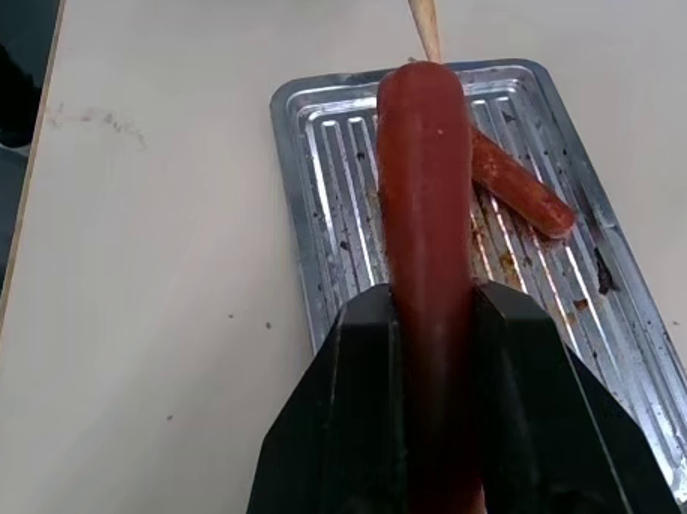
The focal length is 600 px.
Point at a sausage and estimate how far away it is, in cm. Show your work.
Pixel: (497, 171)
Opposite edges: (504, 201), (529, 171)
Apparent size = √((529 − 504)² + (201 − 171)²) = 39 px
Real size ≈ 1.7 cm
Distance from the camera = focal length × real size / apparent size = 600 × 1.7 / 39 = 26.2 cm
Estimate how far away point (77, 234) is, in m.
0.265
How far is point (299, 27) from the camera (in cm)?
31.6
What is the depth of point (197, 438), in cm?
22.9
